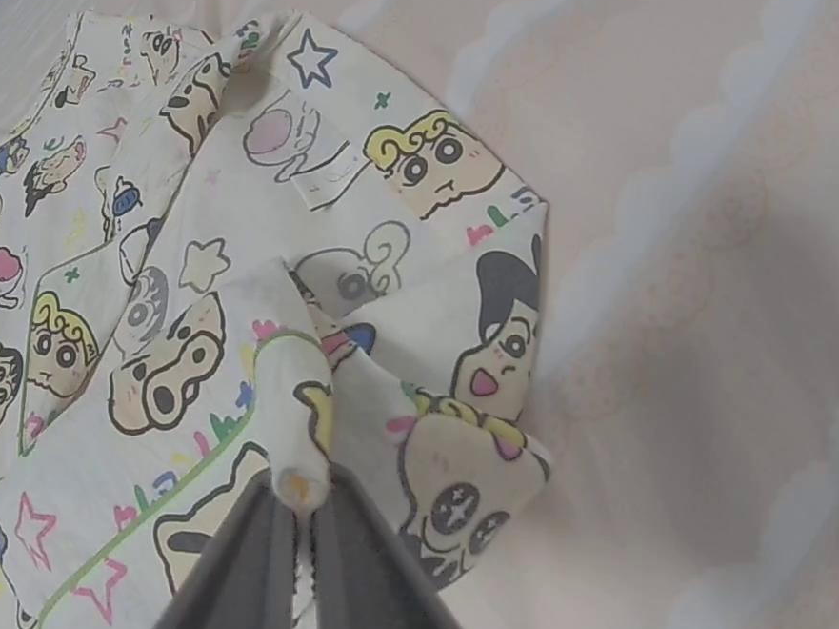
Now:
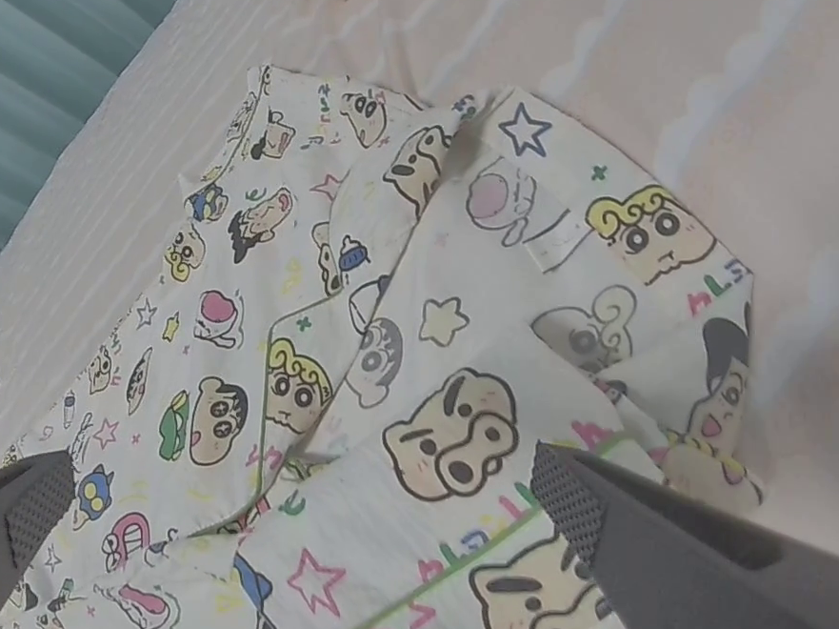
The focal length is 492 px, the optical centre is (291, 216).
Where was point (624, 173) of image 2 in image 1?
[408, 100]
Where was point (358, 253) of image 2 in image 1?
[130, 195]
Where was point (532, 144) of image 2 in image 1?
[318, 74]
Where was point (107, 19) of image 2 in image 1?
out of view
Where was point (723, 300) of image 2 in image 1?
[505, 232]
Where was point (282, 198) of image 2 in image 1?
[78, 147]
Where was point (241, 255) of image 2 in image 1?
[31, 208]
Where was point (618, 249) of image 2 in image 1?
[395, 181]
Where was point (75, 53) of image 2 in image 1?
out of view
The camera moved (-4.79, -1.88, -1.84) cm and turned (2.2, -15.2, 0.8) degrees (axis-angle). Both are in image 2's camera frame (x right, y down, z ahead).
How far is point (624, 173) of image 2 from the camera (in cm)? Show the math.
In image 1: (408, 100)
Lens distortion: too large to triangulate
Depth ≈ 17.5 cm
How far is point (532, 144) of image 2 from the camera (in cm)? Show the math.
In image 1: (318, 74)
Lens distortion: too large to triangulate
Depth ≈ 21.0 cm
